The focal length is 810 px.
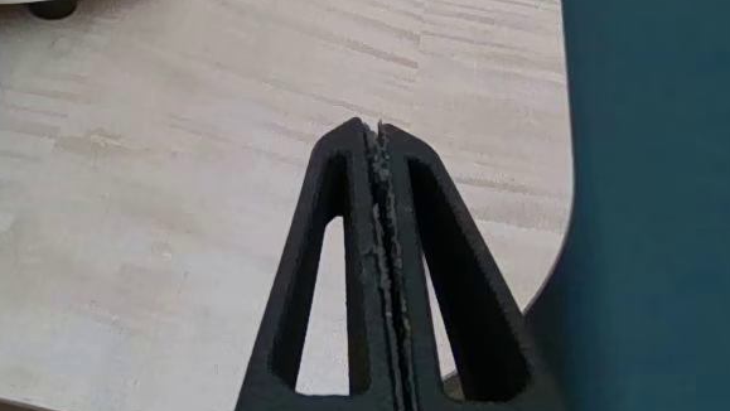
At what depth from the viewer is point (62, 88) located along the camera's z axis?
1.033 feet

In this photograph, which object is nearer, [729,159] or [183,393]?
[183,393]

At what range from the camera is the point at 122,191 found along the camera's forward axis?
29.1 centimetres

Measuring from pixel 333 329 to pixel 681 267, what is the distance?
52.9 cm

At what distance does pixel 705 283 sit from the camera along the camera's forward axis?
2.358 ft

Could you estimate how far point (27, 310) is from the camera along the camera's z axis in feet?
0.835

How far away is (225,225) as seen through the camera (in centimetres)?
29.2

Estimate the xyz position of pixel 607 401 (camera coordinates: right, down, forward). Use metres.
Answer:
(0.178, 0.145, 0.628)

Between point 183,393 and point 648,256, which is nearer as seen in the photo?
point 183,393

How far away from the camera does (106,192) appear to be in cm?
28.9

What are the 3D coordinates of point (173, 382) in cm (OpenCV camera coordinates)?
(-6.0, 5.5, 25.1)

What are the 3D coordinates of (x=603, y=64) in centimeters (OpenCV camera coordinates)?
(24.8, -14.8, 88.2)

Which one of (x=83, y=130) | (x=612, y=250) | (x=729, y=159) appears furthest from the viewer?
(x=729, y=159)

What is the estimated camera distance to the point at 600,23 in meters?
0.928

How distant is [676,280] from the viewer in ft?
2.345

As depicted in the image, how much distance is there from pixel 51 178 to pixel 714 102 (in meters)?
0.758

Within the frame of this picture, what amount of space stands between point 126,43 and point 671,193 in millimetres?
587

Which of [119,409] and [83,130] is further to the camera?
[83,130]

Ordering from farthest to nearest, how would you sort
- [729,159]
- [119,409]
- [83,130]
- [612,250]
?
[729,159]
[612,250]
[83,130]
[119,409]

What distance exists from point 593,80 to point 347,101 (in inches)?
22.73

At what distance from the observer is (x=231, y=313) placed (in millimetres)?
270

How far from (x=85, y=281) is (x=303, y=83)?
5.11 inches

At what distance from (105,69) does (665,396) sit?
1.638ft
